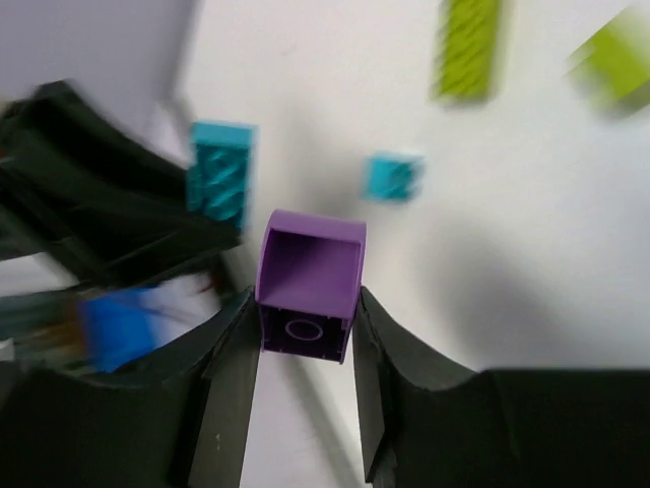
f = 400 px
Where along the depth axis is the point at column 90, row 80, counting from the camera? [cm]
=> 62 centimeters
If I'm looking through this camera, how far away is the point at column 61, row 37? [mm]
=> 561 millimeters
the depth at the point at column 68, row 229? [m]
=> 0.21 meters
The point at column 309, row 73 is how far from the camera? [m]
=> 0.37 meters
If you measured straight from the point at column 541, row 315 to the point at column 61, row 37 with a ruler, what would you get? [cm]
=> 69 centimeters
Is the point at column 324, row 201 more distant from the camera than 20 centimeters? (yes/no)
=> yes
